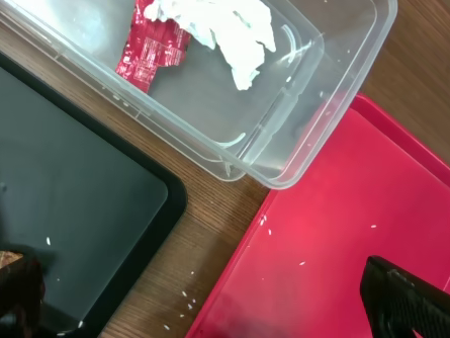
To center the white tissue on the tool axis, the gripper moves 0.00 m to the right and 0.07 m up.
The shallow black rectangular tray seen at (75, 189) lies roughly 0.23 m from the fingertips.
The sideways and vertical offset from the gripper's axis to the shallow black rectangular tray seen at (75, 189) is 0.12 m to the left and 0.08 m down.
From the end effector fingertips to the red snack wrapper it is 0.24 m.
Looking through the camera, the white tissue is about 0.28 m away.
